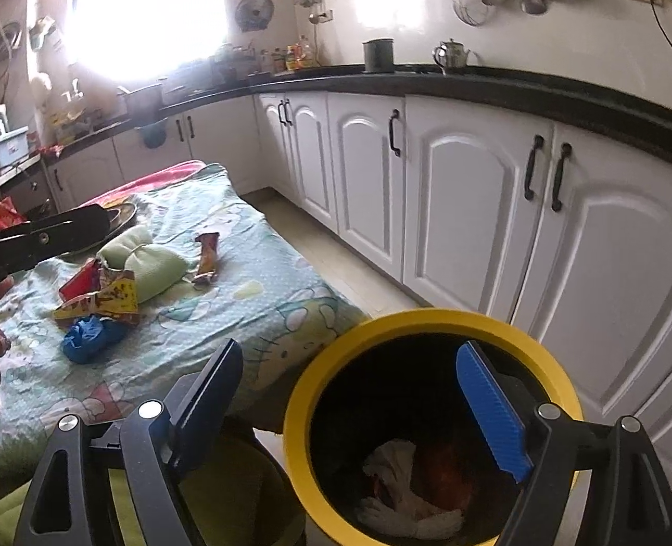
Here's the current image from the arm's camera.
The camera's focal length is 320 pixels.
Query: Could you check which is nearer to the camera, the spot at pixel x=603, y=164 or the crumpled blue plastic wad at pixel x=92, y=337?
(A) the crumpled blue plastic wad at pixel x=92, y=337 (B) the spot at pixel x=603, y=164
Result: A
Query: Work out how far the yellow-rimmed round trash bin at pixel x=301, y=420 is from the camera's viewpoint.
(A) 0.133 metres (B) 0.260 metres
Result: B
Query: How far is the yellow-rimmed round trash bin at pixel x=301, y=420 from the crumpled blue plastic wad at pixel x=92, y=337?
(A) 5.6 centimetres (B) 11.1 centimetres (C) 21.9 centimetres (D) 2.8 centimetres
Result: C
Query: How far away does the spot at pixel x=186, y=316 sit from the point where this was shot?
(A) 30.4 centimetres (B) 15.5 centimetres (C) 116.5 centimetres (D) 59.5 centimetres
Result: A
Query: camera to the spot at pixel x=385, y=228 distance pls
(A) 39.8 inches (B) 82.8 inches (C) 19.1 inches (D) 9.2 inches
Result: A
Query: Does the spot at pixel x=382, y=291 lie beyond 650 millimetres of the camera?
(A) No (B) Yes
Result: B
